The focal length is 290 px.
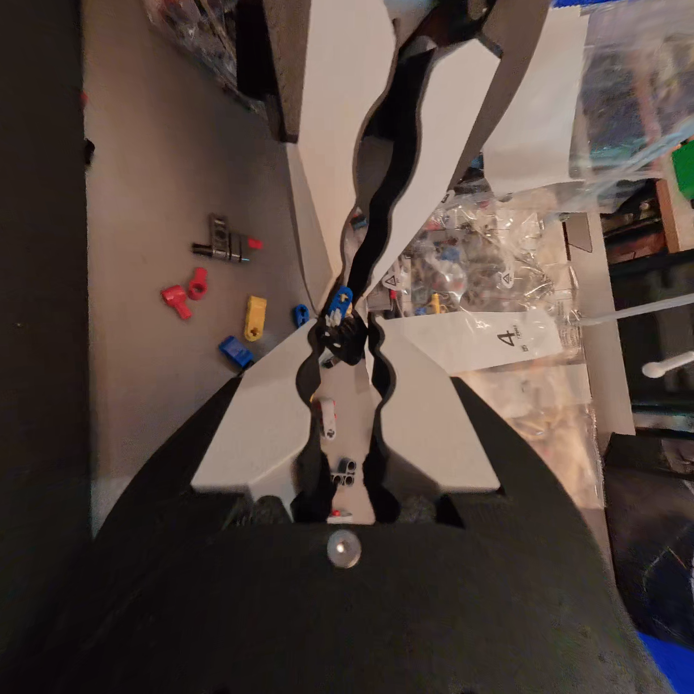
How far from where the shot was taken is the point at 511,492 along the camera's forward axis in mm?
62

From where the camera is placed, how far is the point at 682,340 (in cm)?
91.5

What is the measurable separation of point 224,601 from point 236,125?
0.680 feet

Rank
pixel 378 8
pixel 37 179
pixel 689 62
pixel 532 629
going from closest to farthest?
pixel 532 629 → pixel 378 8 → pixel 37 179 → pixel 689 62

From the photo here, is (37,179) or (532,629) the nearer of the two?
(532,629)

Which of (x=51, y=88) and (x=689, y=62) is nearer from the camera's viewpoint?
(x=51, y=88)

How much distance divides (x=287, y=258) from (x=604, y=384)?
50.2 cm

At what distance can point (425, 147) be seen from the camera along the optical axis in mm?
101

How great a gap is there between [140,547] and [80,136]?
0.157 meters

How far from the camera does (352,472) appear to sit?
172 millimetres

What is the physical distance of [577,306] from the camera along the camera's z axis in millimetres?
310

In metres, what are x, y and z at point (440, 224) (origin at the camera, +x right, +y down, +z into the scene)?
(0.072, -0.095, 0.226)

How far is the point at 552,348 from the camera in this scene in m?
0.237

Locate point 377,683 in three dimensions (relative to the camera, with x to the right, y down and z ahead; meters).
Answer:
(0.004, 0.043, 0.037)

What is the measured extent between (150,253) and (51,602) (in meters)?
0.132

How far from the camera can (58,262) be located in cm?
10.7

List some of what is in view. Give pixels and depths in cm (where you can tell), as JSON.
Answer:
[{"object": "clear numbered parts bag", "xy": [503, 338]}, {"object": "red L-shaped bricks", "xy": [176, 296], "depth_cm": 13.2}]

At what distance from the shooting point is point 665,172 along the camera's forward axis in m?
1.175
